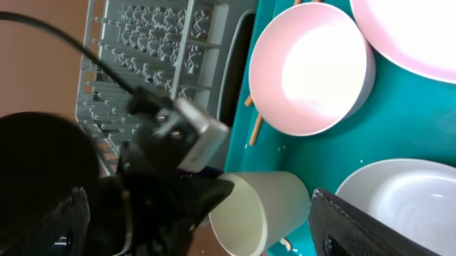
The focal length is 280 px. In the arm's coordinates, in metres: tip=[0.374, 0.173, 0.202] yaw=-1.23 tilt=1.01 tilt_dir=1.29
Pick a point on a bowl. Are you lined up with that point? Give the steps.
Bowl: at (313, 60)
Going straight down, the gripper lands at: (383, 164)
Error right in the image ≈ -0.071 m
Error up in the image ≈ 0.093 m
Image right, in the arm's axes = (cos(yaw), sin(yaw)) = (cos(-1.23), sin(-1.23)) = (0.334, -0.942)
Image up, in the arm's axes = (-sin(yaw), cos(yaw)) = (0.942, 0.334)
Move = error right · image right + error up · image up = -0.071 · (0.334, -0.942) + 0.093 · (0.942, 0.334) = (0.064, 0.098) m
Target = tip + move = (0.374, 0.173) + (0.064, 0.098) = (0.438, 0.271) m
Distance to move = √(0.064² + 0.098²) = 0.117 m
Lined up (within 0.02 m)? 0.117 ≥ 0.02, so no
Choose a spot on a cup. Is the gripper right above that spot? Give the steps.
Cup: at (263, 210)
Going straight down, the gripper lands at: (383, 164)
Error right in the image ≈ -0.083 m
Error up in the image ≈ -0.046 m
Image right, in the arm's axes = (cos(yaw), sin(yaw)) = (cos(-1.23), sin(-1.23)) = (0.334, -0.942)
Image up, in the arm's axes = (-sin(yaw), cos(yaw)) = (0.942, 0.334)
Move = error right · image right + error up · image up = -0.083 · (0.334, -0.942) + (-0.046) · (0.942, 0.334) = (-0.071, 0.063) m
Target = tip + move = (0.374, 0.173) + (-0.071, 0.063) = (0.303, 0.236) m
Distance to move = √((-0.071)² + 0.063²) = 0.095 m
Lined up (within 0.02 m)? 0.095 ≥ 0.02, so no
